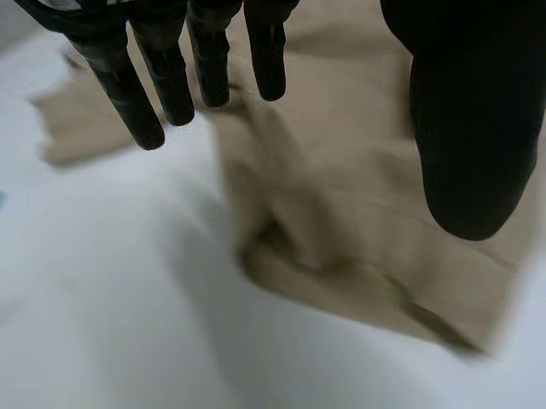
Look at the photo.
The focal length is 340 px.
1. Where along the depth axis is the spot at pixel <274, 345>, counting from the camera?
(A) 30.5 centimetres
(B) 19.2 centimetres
B
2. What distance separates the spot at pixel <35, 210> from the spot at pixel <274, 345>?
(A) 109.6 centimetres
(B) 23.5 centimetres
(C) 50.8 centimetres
B
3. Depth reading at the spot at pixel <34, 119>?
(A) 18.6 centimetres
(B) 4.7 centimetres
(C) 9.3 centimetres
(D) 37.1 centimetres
D
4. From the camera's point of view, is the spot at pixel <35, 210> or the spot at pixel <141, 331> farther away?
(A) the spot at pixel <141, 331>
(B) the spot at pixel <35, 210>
B
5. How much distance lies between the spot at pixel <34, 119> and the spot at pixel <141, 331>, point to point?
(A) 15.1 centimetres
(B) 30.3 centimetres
B
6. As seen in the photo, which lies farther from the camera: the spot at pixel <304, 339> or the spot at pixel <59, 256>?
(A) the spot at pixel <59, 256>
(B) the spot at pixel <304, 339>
A
